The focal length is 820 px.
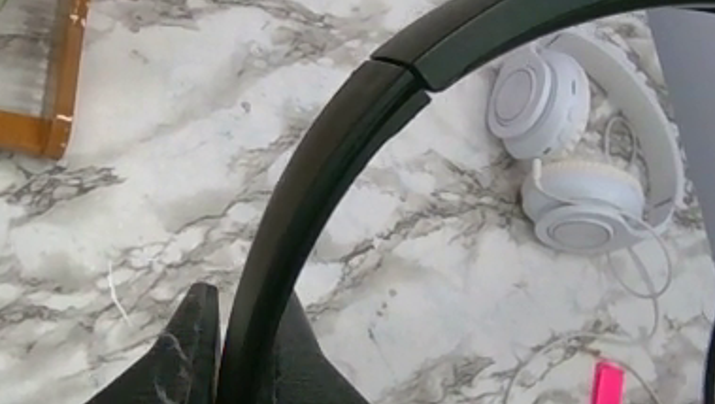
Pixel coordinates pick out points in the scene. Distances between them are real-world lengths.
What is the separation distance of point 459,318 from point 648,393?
0.678ft

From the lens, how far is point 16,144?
0.439 metres

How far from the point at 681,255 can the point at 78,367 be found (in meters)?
0.555

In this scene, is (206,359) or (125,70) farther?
(125,70)

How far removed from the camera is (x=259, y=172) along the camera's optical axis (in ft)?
1.797

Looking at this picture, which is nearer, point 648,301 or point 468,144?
point 468,144

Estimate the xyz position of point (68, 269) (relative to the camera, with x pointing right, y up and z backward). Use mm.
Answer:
(-169, -39, -465)

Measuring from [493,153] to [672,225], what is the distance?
8.56 inches

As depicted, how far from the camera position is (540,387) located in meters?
0.647

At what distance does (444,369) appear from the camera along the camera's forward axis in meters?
0.599

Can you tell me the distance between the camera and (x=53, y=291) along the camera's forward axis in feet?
1.503

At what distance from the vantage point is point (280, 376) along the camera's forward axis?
0.095 m

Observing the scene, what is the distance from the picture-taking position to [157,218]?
50.2 centimetres

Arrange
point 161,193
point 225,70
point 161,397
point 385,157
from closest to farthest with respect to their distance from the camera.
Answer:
point 161,397 → point 161,193 → point 225,70 → point 385,157

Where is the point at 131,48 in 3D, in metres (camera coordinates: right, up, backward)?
(-0.146, 0.099, -0.515)

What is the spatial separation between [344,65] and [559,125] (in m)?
0.166

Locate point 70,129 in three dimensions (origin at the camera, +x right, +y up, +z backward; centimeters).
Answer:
(-16.0, 4.0, -44.1)

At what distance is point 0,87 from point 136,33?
97mm

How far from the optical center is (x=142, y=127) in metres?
0.508

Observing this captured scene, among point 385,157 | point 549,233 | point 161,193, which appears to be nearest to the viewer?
point 161,193

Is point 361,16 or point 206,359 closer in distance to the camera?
point 206,359

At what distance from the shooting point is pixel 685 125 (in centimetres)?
83.8
